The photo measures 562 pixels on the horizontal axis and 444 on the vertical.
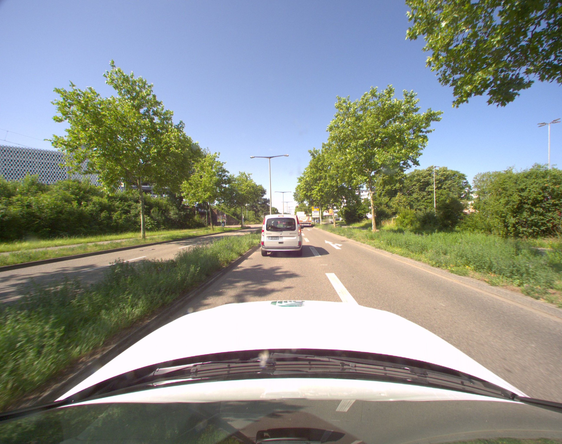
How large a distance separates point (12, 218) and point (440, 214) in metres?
34.9

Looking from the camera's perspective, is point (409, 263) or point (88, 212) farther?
point (88, 212)

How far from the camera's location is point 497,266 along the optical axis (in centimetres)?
472

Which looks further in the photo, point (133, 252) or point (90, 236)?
point (90, 236)

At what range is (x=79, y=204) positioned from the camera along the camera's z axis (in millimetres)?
26426

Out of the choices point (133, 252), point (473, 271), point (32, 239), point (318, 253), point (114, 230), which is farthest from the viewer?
point (114, 230)

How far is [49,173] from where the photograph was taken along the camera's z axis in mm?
76733

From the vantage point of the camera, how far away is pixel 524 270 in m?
4.03

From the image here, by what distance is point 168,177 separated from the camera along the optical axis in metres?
20.1

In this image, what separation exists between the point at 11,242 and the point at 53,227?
4.24 m

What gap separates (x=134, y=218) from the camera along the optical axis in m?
31.8

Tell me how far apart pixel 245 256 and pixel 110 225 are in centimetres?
2648

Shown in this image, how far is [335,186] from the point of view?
2741 centimetres

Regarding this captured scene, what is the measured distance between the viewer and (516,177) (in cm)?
1142

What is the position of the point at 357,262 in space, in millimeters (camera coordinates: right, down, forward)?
(2574, 1440, 7415)

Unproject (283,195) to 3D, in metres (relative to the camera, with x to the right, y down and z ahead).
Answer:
(-0.55, -7.91, 65.64)

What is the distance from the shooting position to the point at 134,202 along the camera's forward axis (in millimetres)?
36036

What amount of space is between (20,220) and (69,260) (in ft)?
50.5

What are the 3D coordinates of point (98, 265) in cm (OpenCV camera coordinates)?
(-681, 163, 767)

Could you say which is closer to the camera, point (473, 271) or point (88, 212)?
point (473, 271)

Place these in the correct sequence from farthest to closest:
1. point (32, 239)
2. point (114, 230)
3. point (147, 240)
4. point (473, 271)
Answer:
point (114, 230) > point (32, 239) > point (147, 240) > point (473, 271)

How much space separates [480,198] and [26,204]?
118 ft

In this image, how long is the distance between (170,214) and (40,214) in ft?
68.2
